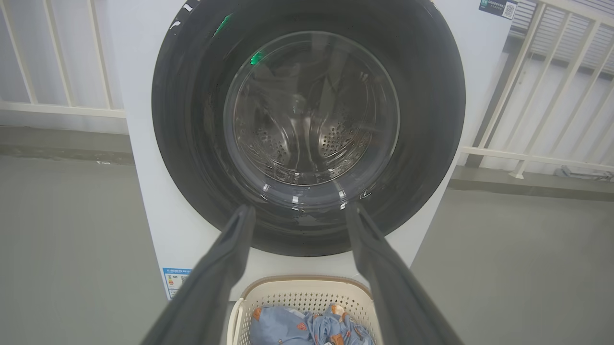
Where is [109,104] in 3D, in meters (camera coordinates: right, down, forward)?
(-0.824, -0.264, 0.964)

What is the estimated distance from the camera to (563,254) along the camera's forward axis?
0.886 meters

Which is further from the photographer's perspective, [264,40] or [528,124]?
[528,124]

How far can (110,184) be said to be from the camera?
0.935 m

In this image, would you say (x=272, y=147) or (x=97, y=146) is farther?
(x=97, y=146)

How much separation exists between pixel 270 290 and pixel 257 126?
351 mm

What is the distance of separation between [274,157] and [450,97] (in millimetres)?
306

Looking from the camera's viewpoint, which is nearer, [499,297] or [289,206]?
[289,206]

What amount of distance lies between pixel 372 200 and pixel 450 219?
0.813 meters

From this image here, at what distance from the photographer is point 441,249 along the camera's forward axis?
33.71 inches

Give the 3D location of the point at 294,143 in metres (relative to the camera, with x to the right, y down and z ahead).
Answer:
(-0.021, -0.044, 0.444)

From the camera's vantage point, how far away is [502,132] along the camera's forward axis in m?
1.271

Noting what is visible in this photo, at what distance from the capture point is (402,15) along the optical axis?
298 mm

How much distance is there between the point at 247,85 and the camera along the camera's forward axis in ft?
1.210

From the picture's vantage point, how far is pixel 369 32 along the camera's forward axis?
0.316 meters

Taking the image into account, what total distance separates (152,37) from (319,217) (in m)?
0.383

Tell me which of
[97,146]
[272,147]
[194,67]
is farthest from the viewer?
[97,146]

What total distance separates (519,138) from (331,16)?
1.458 meters

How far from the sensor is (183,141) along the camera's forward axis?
35.4 cm

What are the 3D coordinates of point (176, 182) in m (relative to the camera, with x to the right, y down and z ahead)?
(-0.207, 0.025, 0.377)

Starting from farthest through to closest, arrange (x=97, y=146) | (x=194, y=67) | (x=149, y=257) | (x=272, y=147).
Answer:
(x=97, y=146)
(x=149, y=257)
(x=272, y=147)
(x=194, y=67)

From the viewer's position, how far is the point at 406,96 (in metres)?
0.361

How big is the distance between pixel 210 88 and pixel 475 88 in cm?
42.9
